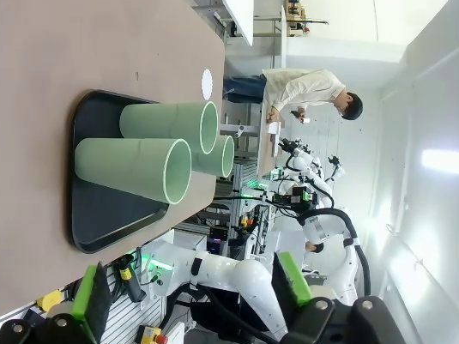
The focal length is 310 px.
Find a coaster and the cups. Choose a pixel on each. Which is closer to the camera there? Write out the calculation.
Coaster: at (208, 82), depth ≈ 95.8 cm
Cups: at (142, 167), depth ≈ 37.8 cm
Depths: 37.8 < 95.8
Closer: cups
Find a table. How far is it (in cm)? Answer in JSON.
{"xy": [46, 46], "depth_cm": 36.5}
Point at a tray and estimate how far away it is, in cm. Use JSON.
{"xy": [104, 217], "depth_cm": 52.4}
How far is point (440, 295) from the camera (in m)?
1.868
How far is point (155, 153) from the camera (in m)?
0.378
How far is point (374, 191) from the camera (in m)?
4.411
